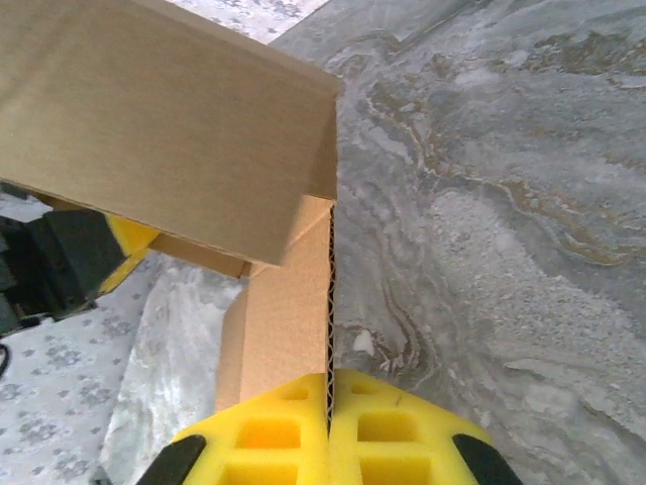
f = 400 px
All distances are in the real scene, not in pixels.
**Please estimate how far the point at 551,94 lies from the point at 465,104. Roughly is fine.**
Approx. 6 centimetres.

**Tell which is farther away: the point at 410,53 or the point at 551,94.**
The point at 410,53.

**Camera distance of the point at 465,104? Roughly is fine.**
Approx. 30 centimetres.

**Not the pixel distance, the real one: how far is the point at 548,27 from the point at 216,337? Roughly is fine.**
Approx. 44 centimetres.

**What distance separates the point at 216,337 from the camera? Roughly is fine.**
Approx. 48 centimetres.

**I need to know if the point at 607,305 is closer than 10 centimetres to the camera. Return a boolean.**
False

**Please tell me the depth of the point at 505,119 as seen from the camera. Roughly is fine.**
Approx. 27 centimetres.

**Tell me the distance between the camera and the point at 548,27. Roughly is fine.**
Approx. 26 centimetres.

